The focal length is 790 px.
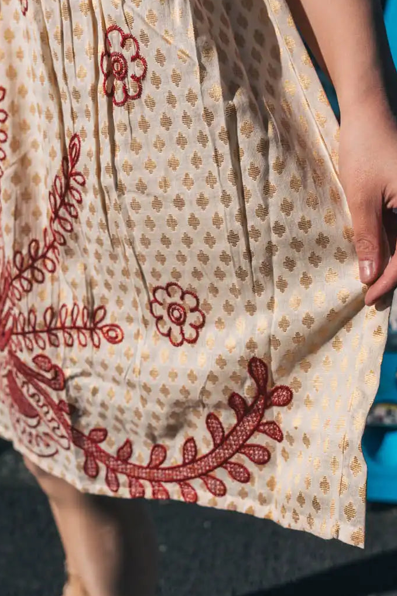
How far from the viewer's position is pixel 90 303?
2.38 ft

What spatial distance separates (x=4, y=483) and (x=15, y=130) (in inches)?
34.6

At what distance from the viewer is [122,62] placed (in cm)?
61

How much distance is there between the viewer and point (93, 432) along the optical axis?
764 millimetres

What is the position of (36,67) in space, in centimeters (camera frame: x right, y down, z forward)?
(-14, -19, 66)

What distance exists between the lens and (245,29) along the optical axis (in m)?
0.61

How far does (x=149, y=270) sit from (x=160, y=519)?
78 cm

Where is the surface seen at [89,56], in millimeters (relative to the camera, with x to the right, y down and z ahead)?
(-86, -189, 619)

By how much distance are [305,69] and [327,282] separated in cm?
16

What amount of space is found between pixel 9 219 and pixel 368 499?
89 centimetres

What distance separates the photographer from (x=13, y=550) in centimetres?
126

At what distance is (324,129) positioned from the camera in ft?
1.94

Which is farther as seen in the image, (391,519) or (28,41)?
(391,519)

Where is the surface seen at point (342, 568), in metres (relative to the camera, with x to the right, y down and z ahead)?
(0.23, 0.42, 1.24)

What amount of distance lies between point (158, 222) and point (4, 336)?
0.24m

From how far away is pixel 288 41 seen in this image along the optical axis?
0.58 meters

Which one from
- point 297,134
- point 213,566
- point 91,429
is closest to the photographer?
point 297,134

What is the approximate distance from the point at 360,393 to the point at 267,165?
0.19 metres

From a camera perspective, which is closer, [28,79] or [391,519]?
[28,79]

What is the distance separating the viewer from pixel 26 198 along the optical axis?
731 millimetres

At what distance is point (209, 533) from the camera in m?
1.31

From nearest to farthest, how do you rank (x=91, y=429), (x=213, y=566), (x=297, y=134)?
1. (x=297, y=134)
2. (x=91, y=429)
3. (x=213, y=566)

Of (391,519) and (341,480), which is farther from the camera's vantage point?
(391,519)
